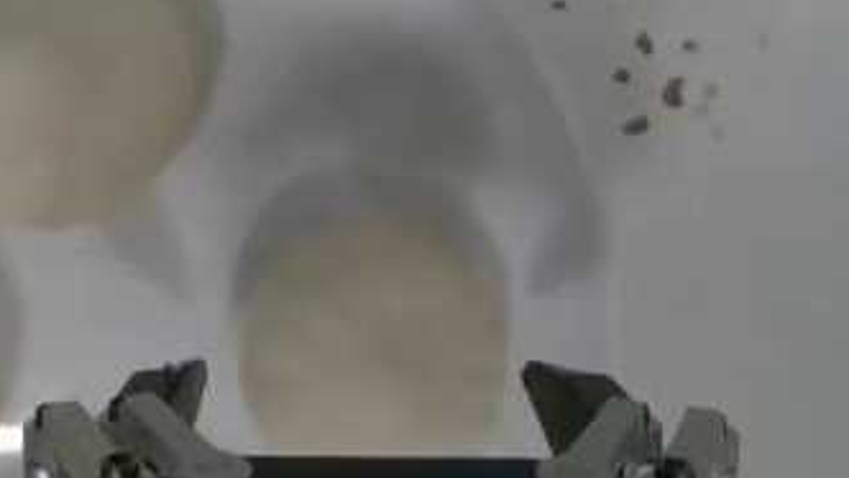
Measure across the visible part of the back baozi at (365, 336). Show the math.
Physical size: about 8.4 cm
Endpoints: (244, 336), (505, 336)
Size in pixels = 505 - 244 = 261 px
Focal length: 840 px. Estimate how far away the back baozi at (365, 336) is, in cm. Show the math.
Distance = focal length * physical size / size in pixels = 840 * 8.4 / 261 = 27.0 cm
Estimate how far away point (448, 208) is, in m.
0.266
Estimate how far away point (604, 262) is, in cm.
27.7
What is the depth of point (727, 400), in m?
0.288
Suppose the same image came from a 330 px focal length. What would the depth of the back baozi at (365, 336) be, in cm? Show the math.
Distance = focal length * physical size / size in pixels = 330 * 8.4 / 261 = 10.6 cm
